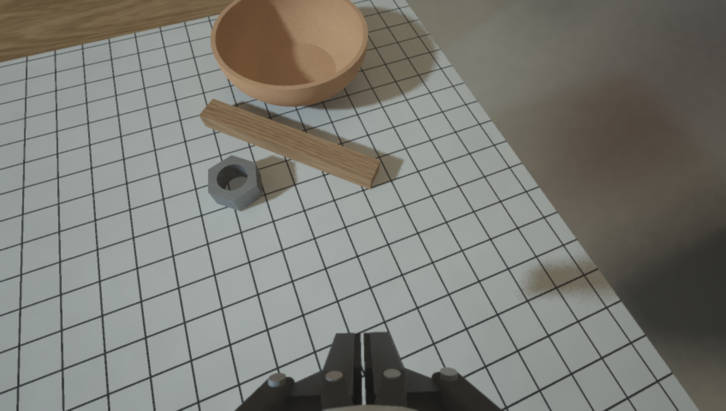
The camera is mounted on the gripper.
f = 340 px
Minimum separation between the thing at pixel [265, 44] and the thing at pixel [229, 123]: 0.4 inches
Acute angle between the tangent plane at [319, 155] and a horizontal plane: 1 deg
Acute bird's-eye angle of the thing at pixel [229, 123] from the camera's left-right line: 23 deg
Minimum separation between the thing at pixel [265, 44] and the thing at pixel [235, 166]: 1.8 inches
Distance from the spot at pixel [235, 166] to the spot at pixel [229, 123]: 1.6 inches
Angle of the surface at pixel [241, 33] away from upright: 31 deg
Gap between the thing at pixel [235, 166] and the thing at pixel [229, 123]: 0.8 inches
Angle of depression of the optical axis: 64 deg
